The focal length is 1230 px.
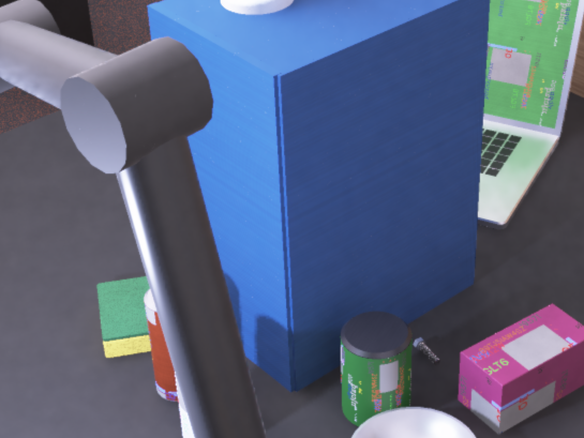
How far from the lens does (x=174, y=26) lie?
1.238 meters

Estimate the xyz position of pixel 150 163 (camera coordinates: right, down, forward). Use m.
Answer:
(-0.086, -0.034, 0.756)

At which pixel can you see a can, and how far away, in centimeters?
(375, 365), 124.8 centimeters

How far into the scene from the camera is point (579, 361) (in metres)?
1.319

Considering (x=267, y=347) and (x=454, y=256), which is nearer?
(x=267, y=347)

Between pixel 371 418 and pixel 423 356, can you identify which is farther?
pixel 423 356

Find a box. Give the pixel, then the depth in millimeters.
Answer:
(525,367), 1273 millimeters

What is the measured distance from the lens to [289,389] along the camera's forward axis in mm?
1360

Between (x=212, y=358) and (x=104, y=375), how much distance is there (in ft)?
1.993

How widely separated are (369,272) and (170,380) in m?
0.245

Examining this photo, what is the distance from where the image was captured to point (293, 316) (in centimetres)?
129.9

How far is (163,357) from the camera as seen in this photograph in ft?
4.320

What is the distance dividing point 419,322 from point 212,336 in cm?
66.9

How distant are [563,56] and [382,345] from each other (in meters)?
0.661

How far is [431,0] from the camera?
1251 mm

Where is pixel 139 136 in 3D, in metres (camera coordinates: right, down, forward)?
(-0.090, -0.049, 0.732)

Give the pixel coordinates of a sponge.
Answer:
(123, 316)

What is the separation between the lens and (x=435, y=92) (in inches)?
50.86

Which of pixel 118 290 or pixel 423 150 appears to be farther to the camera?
pixel 118 290

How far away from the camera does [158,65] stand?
0.746 metres
